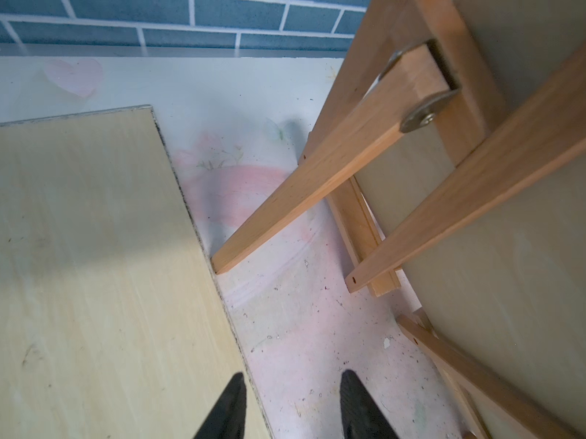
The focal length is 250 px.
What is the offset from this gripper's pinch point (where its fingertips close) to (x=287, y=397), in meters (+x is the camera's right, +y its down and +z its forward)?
(-0.006, 0.115, 0.151)

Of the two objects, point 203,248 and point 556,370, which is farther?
point 203,248

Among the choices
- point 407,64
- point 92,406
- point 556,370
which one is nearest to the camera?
point 407,64

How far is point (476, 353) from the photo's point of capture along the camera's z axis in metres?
0.20

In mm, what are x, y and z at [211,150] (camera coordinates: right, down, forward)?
(-98, -76, 300)

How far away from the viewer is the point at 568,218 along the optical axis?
0.325 feet

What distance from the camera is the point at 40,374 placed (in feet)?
0.62

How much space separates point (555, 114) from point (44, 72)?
0.41 meters

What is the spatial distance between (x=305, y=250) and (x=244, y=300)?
90mm

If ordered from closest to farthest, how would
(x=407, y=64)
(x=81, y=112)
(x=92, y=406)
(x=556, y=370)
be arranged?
(x=407, y=64), (x=556, y=370), (x=92, y=406), (x=81, y=112)

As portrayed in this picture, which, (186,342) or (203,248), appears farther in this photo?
(203,248)

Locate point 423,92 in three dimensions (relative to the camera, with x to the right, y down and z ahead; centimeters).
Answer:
(4.5, -4.0, 8.7)

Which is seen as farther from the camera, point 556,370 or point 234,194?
point 234,194

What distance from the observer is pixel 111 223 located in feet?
0.78

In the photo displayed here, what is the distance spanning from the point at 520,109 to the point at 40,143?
14.06 inches

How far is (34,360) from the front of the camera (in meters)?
0.19

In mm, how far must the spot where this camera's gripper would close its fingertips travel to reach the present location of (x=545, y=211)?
124

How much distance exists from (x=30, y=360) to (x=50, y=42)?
1.048 ft

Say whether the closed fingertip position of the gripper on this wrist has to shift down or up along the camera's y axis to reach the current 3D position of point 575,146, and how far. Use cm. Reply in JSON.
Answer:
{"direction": "up", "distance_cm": 7.6}

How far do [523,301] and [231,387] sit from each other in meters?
0.16

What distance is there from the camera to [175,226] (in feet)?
0.84

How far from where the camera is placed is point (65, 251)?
0.22 meters

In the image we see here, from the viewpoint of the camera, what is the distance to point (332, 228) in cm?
32.3

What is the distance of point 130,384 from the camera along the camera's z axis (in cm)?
20.3

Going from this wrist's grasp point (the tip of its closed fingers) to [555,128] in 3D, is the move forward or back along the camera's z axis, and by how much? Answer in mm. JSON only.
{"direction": "back", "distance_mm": 17}

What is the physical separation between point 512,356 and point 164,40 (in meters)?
0.47

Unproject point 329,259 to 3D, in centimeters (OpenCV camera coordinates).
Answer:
(4.6, 4.8, 30.7)
